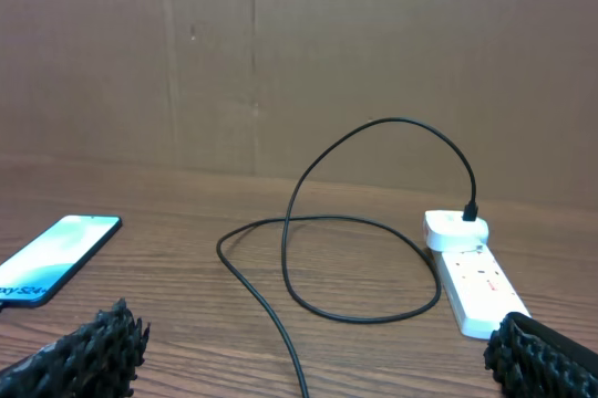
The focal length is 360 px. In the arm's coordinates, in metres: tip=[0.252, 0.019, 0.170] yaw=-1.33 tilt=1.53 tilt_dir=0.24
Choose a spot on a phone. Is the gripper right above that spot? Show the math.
Phone: pixel (30, 276)
Spot straight below the gripper: below the picture
Offset right in the picture ≈ -0.290 m
Offset up in the picture ≈ 0.212 m
Picture right, in the arm's axes = (cos(yaw), sin(yaw)) = (cos(-1.33), sin(-1.33)) = (0.238, -0.971)
Picture up, in the arm's axes = (-sin(yaw), cos(yaw)) = (0.971, 0.238)
Move = offset right × picture right + offset up × picture up = -0.290 × (0.238, -0.971) + 0.212 × (0.971, 0.238) = (0.137, 0.332) m
Goal = tip + move = (0.252, 0.019) + (0.137, 0.332) = (0.389, 0.351) m
Distance to move = √(0.137² + 0.332²) = 0.359 m
Lined up (within 0.02 m)? 0.359 ≥ 0.02, so no
